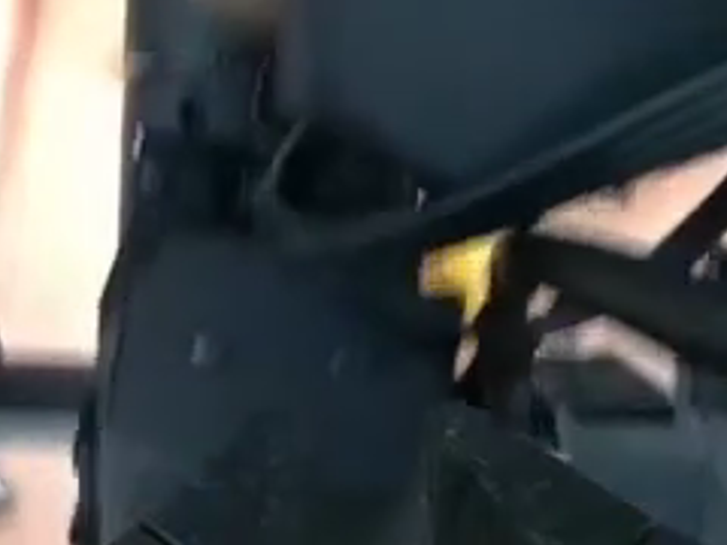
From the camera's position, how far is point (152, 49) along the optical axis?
170 millimetres

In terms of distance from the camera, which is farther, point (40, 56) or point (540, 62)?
point (40, 56)

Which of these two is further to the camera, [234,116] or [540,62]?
[234,116]

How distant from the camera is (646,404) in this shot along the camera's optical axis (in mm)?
196

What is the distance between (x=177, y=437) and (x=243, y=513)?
6.8 cm

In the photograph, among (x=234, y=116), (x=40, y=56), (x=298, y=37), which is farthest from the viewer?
(x=40, y=56)

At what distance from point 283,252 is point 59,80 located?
301 mm

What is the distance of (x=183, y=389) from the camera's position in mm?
143

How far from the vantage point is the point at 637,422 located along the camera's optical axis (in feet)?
0.627

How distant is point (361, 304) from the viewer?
0.473 feet

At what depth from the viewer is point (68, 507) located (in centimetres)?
31.2

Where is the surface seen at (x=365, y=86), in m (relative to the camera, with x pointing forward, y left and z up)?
(0.097, 0.000, 0.018)

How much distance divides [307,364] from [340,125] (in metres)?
0.050

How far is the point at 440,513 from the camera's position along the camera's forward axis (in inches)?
3.90

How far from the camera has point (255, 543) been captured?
2.80 inches

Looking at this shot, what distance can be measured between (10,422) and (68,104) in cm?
23.9

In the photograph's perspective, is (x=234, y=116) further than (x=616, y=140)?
Yes

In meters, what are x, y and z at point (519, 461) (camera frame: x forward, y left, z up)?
(0.089, -0.014, -0.017)

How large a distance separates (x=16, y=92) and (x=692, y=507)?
32.5 cm

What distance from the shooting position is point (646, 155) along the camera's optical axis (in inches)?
4.15

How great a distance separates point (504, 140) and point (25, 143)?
0.331 metres

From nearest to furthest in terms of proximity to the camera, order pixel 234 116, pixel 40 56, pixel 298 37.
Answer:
pixel 298 37
pixel 234 116
pixel 40 56

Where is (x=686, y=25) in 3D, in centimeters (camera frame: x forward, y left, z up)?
(10.3, -3.3, 2.5)
